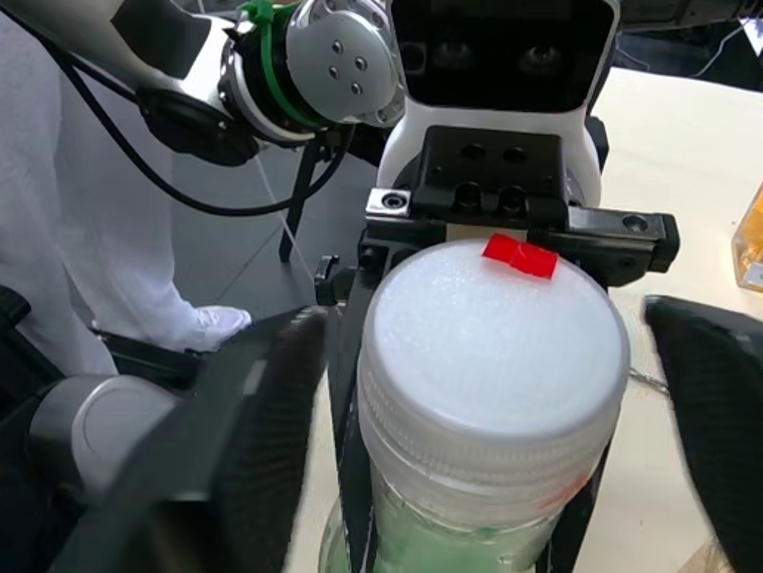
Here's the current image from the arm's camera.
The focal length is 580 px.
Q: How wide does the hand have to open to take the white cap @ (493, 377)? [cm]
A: 3.8cm.
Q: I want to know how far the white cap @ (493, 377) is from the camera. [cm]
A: 8.2cm.
